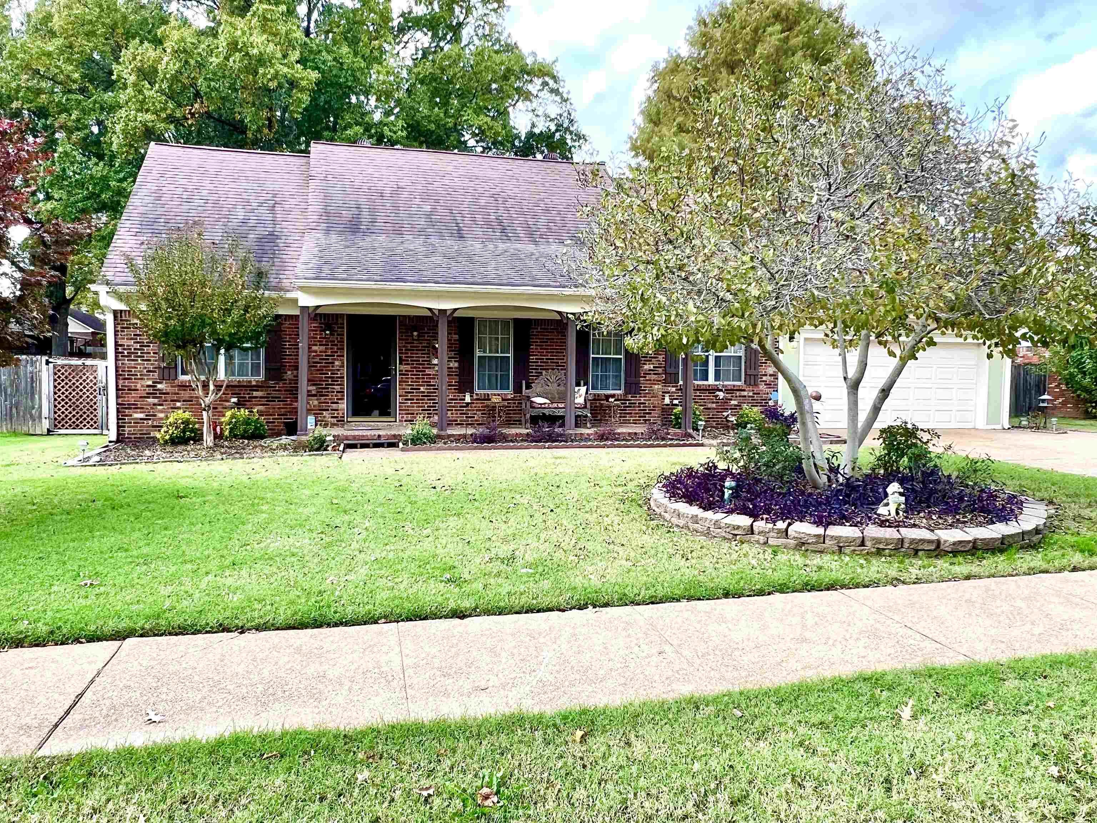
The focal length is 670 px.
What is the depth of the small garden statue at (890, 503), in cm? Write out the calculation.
Opposite edges: (893, 482), (893, 519)
Real span ≈ 31.7 cm
Span in pixels = 519 - 482 = 37 px
Distance from the camera = focal length · real span / span in pixels = 670 · 31.7 / 37 = 574.0 cm
